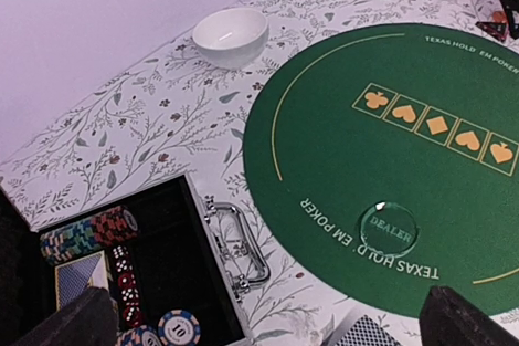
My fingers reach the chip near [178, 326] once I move 3.2 inches to the left, 8.3 inches down and 5.1 inches forward.
